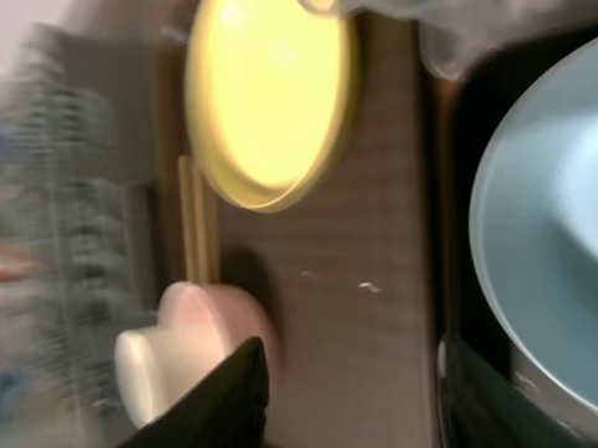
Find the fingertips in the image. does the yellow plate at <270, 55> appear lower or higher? higher
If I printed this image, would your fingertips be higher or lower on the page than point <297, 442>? higher
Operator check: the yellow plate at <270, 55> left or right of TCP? left
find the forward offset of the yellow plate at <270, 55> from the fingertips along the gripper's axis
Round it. roughly 24 cm
